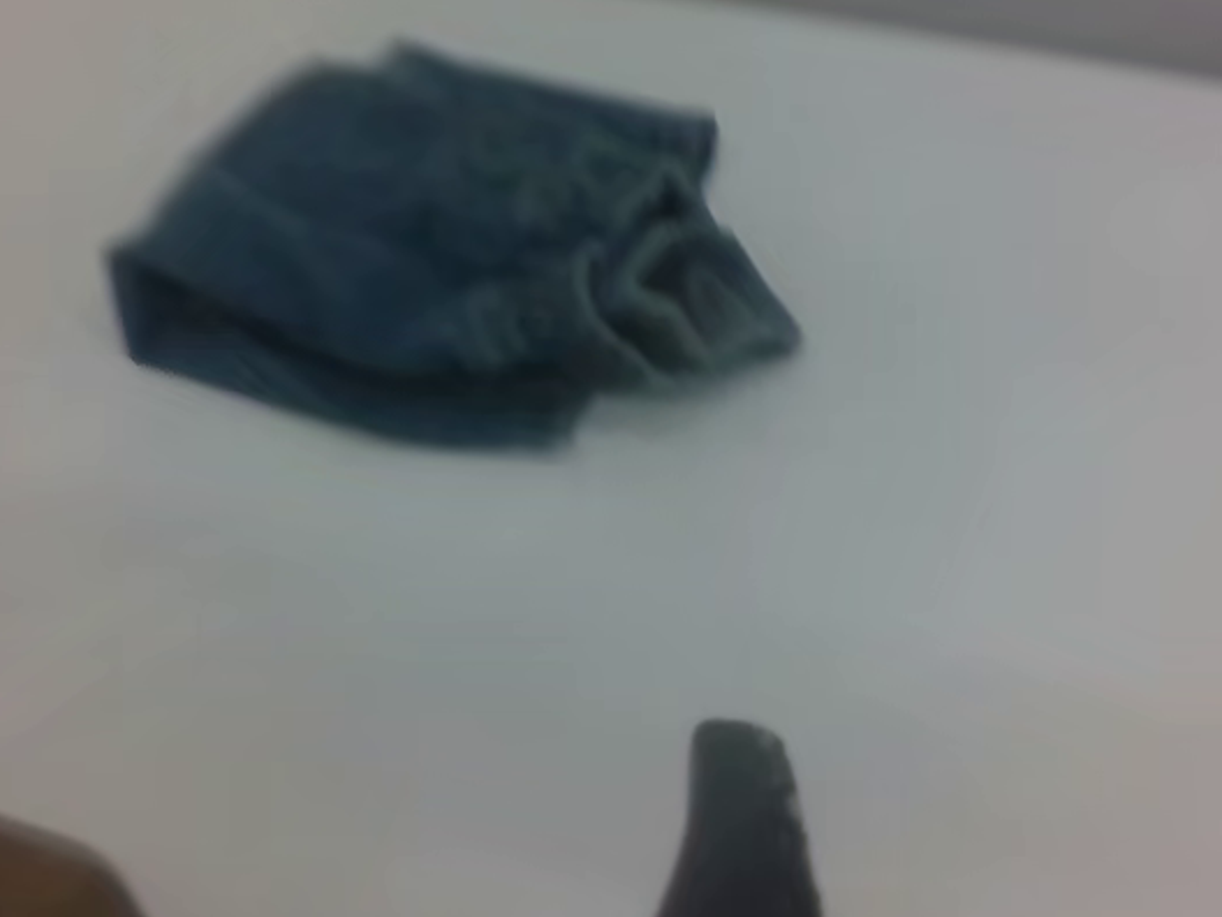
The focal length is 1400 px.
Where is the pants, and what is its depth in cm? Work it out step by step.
Location: (406, 255)
Edges: (176, 188), (800, 336)
Size in the image = sqrt((800 - 176)^2 + (336 - 188)^2) = 641 px
Real size: about 30.7 cm
Distance = focal length * real size / size in the image = 1400 * 30.7 / 641 = 67.1 cm
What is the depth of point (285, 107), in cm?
74.9
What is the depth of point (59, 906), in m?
0.475
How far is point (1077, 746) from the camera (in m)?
0.511
